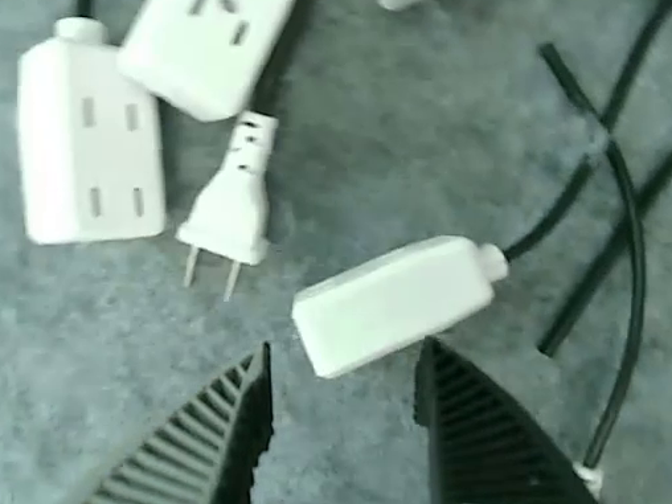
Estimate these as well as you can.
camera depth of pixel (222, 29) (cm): 14.7
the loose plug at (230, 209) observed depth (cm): 16.1
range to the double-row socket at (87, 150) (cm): 14.7
